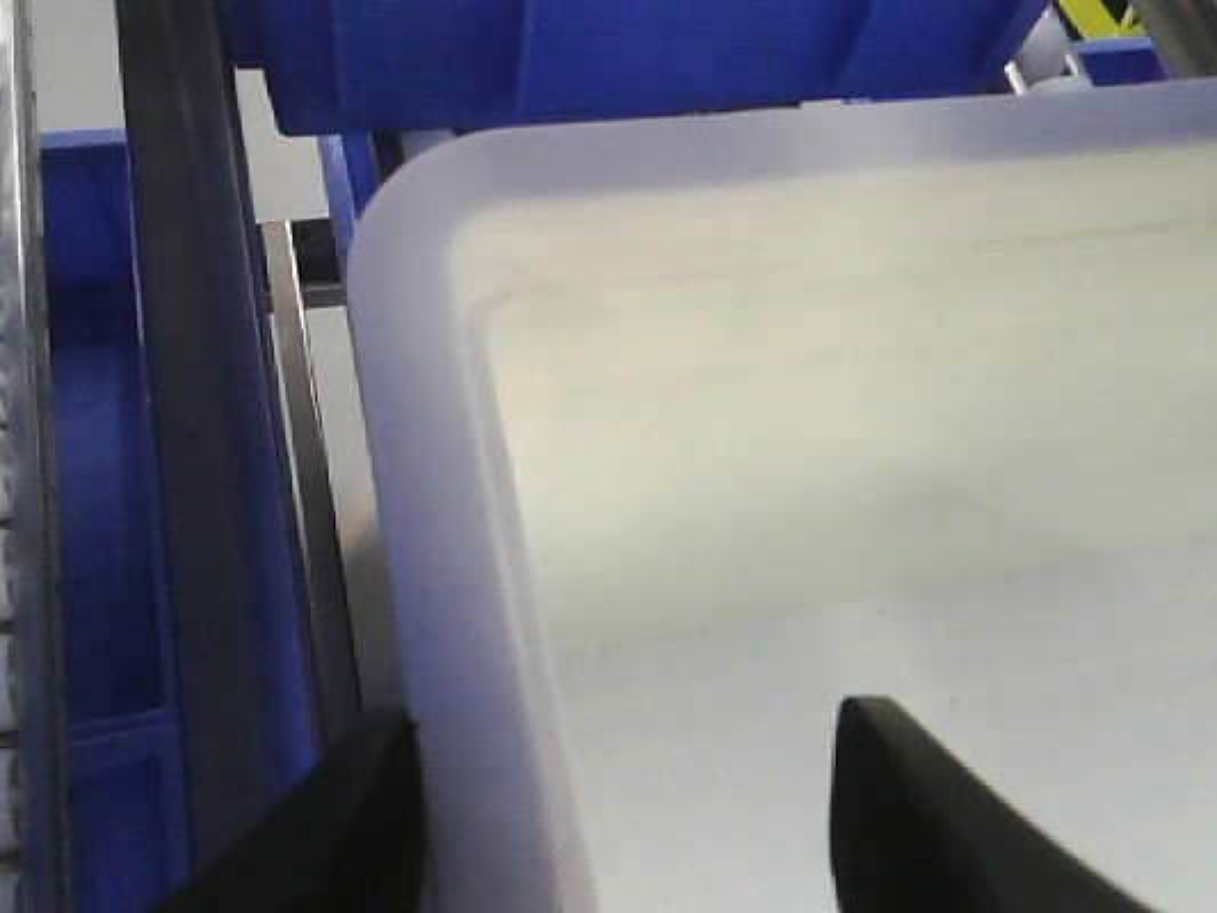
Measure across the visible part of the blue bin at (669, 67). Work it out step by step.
True span ≈ 29.3 cm
Edges: (266, 67), (1001, 67)
Span in pixels = 1001 - 266 = 735 px
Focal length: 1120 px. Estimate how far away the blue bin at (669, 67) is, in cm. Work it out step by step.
Depth = focal length × true span / span in pixels = 1120 × 29.3 / 735 = 44.6 cm
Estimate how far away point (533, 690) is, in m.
0.134
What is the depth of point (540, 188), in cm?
17.1
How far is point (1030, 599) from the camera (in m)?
0.388
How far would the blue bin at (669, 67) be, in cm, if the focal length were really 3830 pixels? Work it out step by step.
Depth = focal length × true span / span in pixels = 3830 × 29.3 / 735 = 152.7 cm
